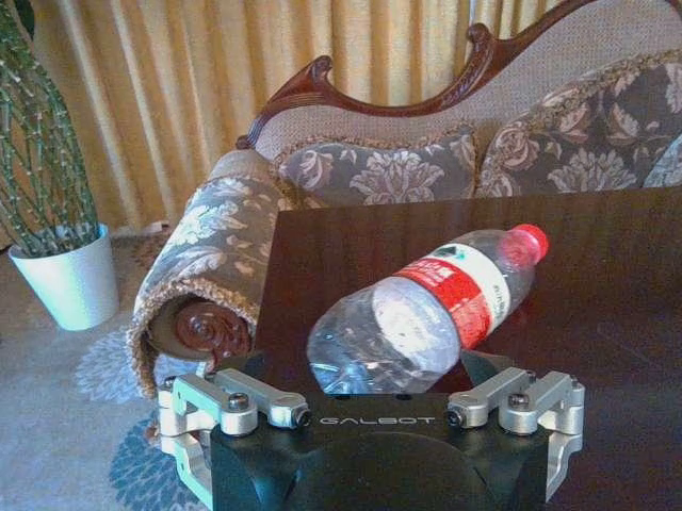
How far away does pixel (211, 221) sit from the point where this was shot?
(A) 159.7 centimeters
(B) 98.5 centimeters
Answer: B
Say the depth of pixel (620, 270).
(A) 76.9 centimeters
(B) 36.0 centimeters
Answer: B
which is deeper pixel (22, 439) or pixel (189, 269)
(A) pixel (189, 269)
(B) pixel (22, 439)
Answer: B
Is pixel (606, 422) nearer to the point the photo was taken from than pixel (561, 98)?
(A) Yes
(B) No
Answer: A
